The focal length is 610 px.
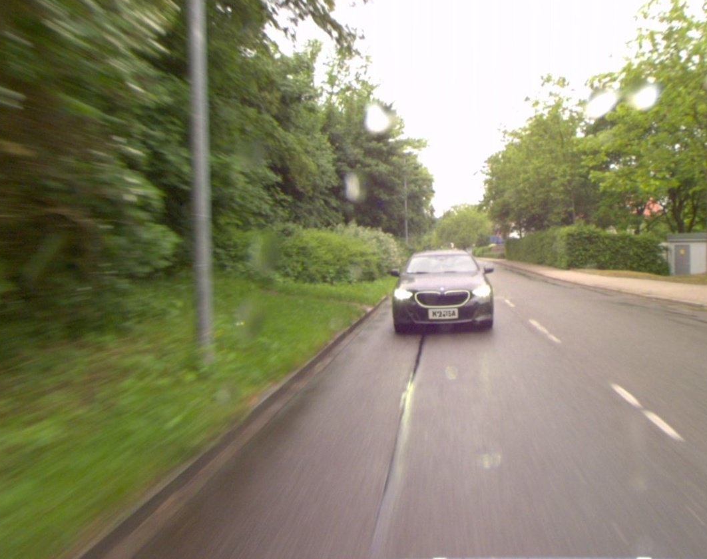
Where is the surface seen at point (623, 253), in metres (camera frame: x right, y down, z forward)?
(15.97, -1.51, 33.59)

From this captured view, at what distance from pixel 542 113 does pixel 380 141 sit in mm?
14538

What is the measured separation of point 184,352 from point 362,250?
553 inches

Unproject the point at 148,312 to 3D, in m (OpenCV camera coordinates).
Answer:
(-3.18, 0.51, 10.37)

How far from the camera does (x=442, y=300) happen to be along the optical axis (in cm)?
1064

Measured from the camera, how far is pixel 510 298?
17.9 meters

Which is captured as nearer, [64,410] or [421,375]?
[64,410]

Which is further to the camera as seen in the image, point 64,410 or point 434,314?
point 434,314

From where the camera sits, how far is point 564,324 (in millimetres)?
12063

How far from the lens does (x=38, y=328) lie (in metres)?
6.45

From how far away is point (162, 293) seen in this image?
12493mm

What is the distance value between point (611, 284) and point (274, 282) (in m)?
12.5

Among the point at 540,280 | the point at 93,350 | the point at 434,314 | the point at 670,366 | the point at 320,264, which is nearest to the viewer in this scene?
the point at 670,366

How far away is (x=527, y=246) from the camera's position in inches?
2026

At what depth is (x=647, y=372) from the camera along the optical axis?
284 inches

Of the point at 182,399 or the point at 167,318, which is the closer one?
the point at 182,399

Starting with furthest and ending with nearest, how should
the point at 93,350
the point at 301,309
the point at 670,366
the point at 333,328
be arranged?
the point at 301,309, the point at 333,328, the point at 93,350, the point at 670,366

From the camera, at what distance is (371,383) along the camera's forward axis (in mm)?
7724

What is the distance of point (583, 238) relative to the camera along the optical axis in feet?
110

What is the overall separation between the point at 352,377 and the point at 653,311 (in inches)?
361

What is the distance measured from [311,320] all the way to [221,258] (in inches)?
297

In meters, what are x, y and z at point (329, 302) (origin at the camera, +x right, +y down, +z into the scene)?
(-0.48, 0.57, 16.13)

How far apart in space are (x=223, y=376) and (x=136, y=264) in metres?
2.05
